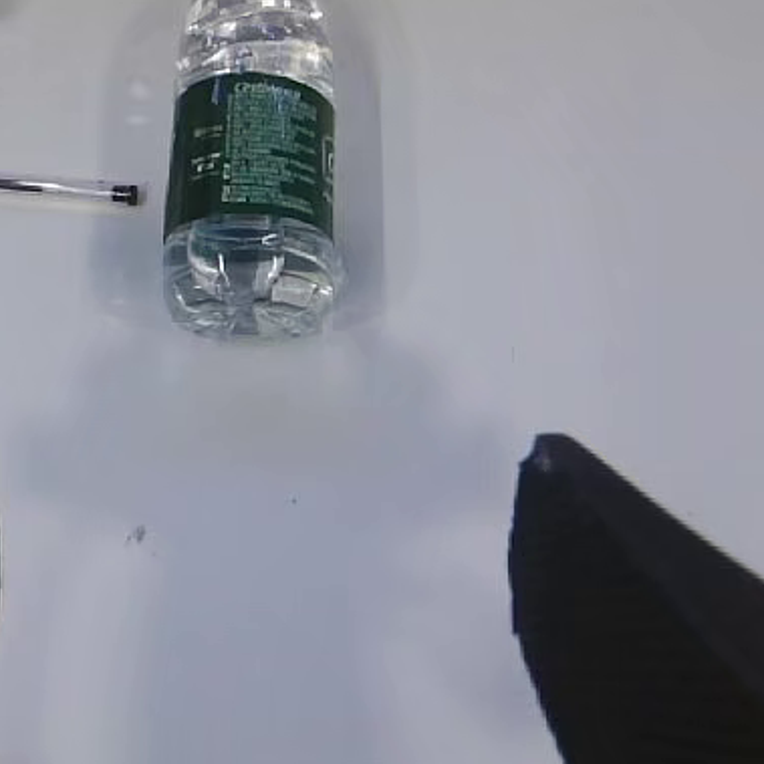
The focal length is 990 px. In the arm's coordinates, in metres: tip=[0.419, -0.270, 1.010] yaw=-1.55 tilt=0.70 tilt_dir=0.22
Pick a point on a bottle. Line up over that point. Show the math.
Bottle: at (248, 257)
Spot straight below the gripper: (345, 500)
Offset right in the picture ≈ -0.026 m
Offset up in the picture ≈ 0.078 m
Picture right, in the arm's axes = (cos(yaw), sin(yaw)) = (cos(-1.55), sin(-1.55)) = (0.021, -1.000)
Picture up, in the arm's axes = (-sin(yaw), cos(yaw)) = (1.000, 0.021)
Move = offset right · picture right + offset up · picture up = -0.026 · (0.021, -1.000) + 0.078 · (1.000, 0.021) = (0.077, 0.028) m
Target = tip + move = (0.419, -0.270) + (0.077, 0.028) = (0.496, -0.242) m
Distance to move = √(0.077² + 0.028²) = 0.082 m
Lined up already (within 0.02 m)? 0.082 ≥ 0.02, so no
